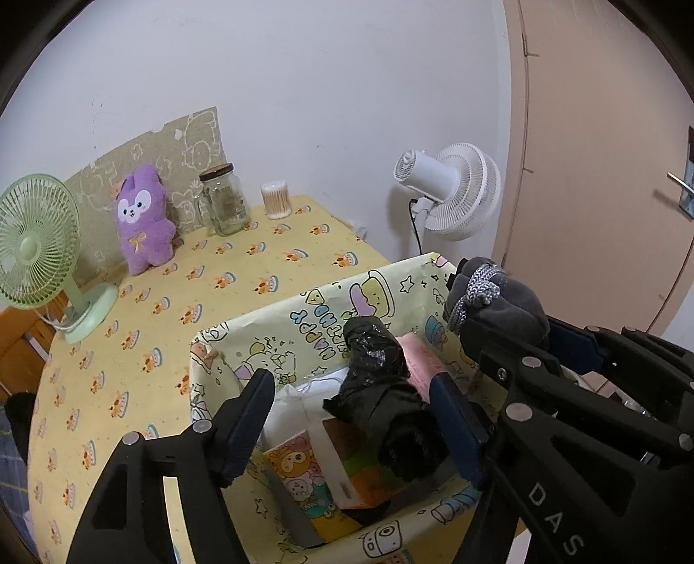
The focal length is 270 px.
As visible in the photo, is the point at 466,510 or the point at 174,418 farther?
the point at 174,418

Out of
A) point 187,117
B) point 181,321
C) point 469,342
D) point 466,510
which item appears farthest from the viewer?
point 187,117

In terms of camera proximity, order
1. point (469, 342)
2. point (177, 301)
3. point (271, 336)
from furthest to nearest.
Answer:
point (177, 301), point (271, 336), point (469, 342)

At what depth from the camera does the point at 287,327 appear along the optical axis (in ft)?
0.588

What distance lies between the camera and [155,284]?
40.2cm

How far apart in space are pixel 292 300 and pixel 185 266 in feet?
1.257

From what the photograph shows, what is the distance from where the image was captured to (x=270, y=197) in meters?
0.504

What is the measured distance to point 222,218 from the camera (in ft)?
1.577

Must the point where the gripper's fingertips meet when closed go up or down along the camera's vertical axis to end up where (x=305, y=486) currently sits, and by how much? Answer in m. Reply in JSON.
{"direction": "down", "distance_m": 0.075}

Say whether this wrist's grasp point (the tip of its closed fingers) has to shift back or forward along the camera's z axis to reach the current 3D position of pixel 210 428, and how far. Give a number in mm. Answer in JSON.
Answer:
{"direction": "back", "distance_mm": 64}

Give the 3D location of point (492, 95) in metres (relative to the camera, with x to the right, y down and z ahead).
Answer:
(0.552, -0.812, 0.690)

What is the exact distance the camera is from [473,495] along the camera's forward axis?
79 millimetres

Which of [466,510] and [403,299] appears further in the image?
[403,299]

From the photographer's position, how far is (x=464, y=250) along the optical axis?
1.136 meters

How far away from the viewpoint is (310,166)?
0.619 m

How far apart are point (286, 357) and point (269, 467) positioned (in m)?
0.083

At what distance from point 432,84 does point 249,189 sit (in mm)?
644

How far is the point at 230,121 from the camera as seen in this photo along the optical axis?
1.499 feet

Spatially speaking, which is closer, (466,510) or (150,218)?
(466,510)

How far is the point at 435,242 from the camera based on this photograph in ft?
3.419

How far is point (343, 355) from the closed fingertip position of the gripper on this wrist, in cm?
8.6

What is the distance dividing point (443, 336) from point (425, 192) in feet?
1.756

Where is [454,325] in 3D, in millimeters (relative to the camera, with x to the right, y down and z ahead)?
(49, 10, 120)

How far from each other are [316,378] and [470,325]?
0.478 feet

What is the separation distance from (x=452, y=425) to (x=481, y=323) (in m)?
0.048

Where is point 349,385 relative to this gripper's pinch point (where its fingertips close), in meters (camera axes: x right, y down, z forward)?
(0.000, 0.009, 0.009)

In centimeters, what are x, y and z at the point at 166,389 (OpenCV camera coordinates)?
(-20.8, 9.7, 23.9)
